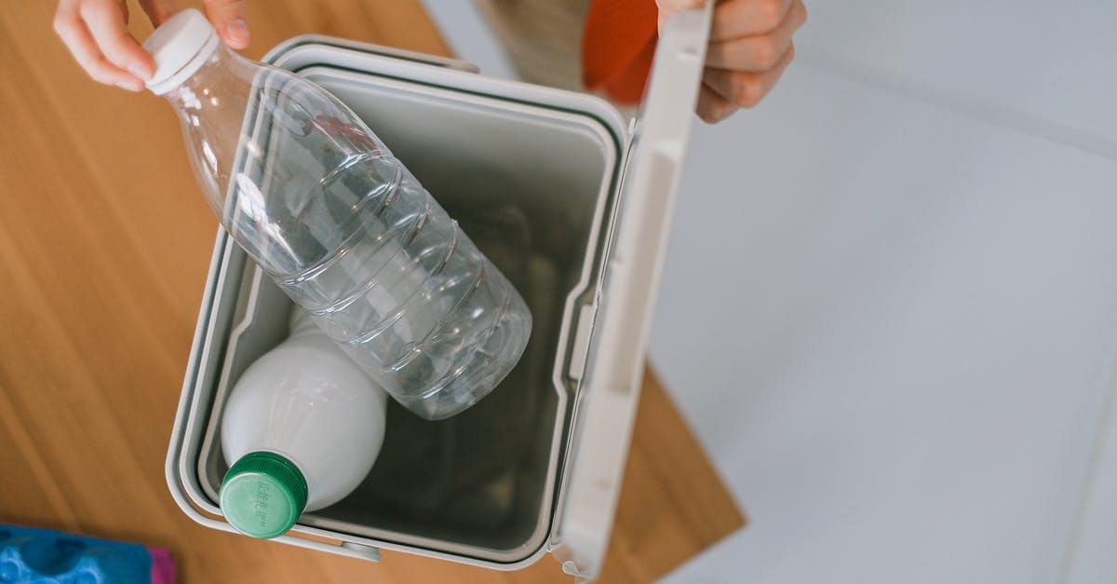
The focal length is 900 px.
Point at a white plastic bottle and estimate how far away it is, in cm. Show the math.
Position in the image: (298, 432)
Opposite edges: (251, 535), (336, 345)
Size in the image = √((336 - 251)² + (535 - 345)²) = 208 px
True size ≈ 10.4 cm
Distance from the camera = focal length · true size / size in the image = 900 · 10.4 / 208 = 45.0 cm
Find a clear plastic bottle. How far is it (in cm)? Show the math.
Position in the image: (342, 224)
Opposite edges: (157, 29), (492, 385)
Size in the image = √((492 - 157)² + (385 - 29)²) = 489 px
True size ≈ 28.7 cm
Distance from the camera = focal length · true size / size in the image = 900 · 28.7 / 489 = 52.8 cm
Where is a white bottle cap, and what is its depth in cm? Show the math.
Position in the image: (180, 49)
Opposite edges: (151, 90), (201, 14)
Size in the image = √((201 - 151)² + (90 - 14)²) = 91 px
True size ≈ 3.9 cm
Distance from the camera = focal length · true size / size in the image = 900 · 3.9 / 91 = 38.6 cm
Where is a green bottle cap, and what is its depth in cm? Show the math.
Position in the image: (262, 495)
Opposite edges: (240, 532), (286, 459)
Size in the image = √((286 - 240)² + (532 - 459)²) = 86 px
True size ≈ 3.8 cm
Distance from the camera = focal length · true size / size in the image = 900 · 3.8 / 86 = 39.8 cm
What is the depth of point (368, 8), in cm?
54.0
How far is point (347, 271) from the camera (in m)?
0.540
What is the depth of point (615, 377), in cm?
32.2
